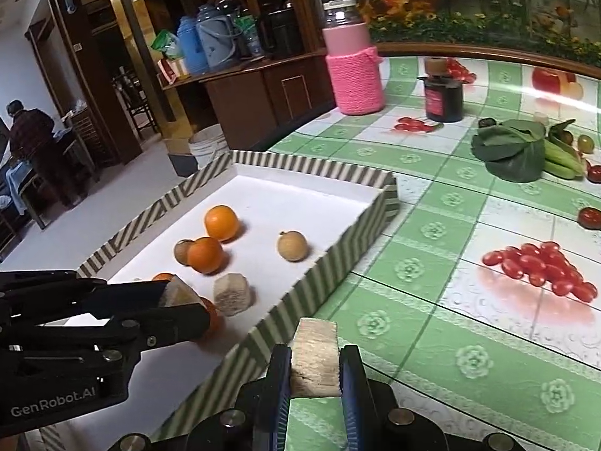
the pale chunk est. width = 0.016 m
distance from camera to the pale chunk = 0.107 m
